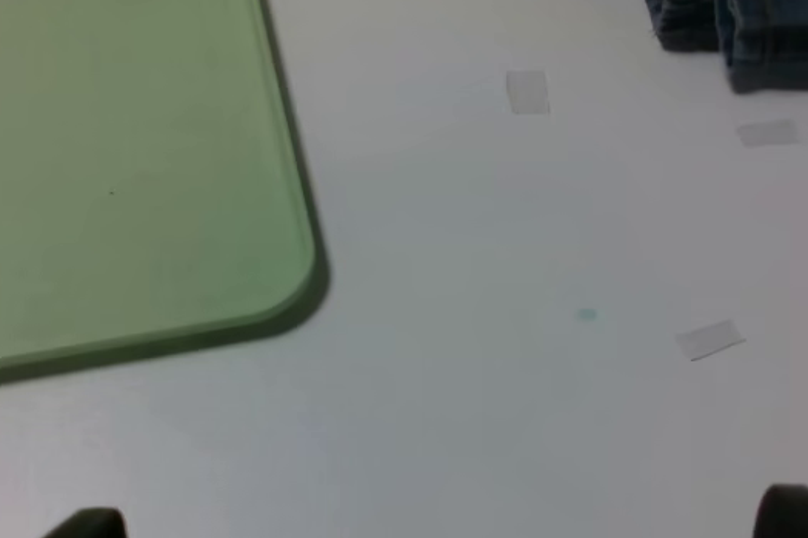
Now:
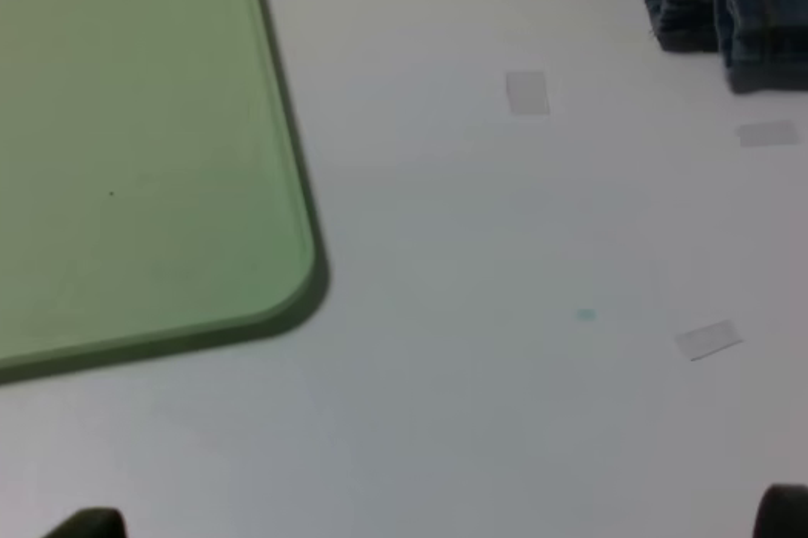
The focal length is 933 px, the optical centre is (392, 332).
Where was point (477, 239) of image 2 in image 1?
[478, 238]
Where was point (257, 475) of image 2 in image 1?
[257, 475]
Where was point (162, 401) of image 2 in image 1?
[162, 401]
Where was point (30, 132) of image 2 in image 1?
[29, 131]
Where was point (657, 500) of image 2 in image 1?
[658, 500]
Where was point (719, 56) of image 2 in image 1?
[720, 55]
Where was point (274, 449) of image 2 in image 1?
[274, 449]
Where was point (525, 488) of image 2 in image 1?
[526, 488]
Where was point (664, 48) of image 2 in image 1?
[664, 47]
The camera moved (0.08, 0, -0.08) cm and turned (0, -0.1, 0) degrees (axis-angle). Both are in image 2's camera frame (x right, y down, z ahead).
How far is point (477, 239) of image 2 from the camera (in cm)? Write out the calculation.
In image 1: (478, 238)
Lens distortion: small
Corrected for the turn = (478, 238) rotated by (0, 0.1, 0) degrees = (480, 238)
Shift in x = 480 - 477 = 3 px, too small to triangulate
Estimated depth: about 40.9 cm
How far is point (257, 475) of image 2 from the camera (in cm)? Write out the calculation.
In image 1: (257, 475)
Lens distortion: small
Corrected for the turn = (257, 475) rotated by (0, 0.1, 0) degrees = (259, 475)
Shift in x = 259 - 257 = 2 px, too small to triangulate
Estimated depth: about 35.1 cm
